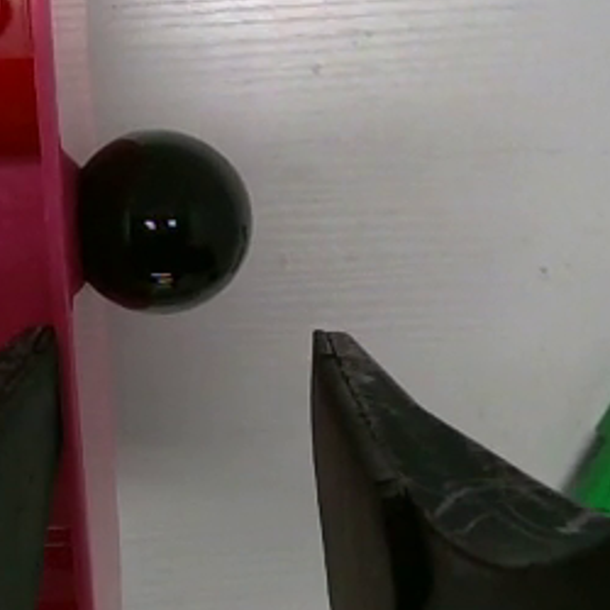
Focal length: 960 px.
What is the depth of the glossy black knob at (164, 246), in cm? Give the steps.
True span ≈ 3.1 cm
Edges: (164, 132), (164, 311)
Span in the image = 311 − 132 = 179 px
Depth = focal length × true span ÷ span in the image = 960 × 3.1 ÷ 179 = 16.6 cm
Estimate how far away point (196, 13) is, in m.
0.302
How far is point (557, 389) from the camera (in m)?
0.334
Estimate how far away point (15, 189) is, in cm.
17.1
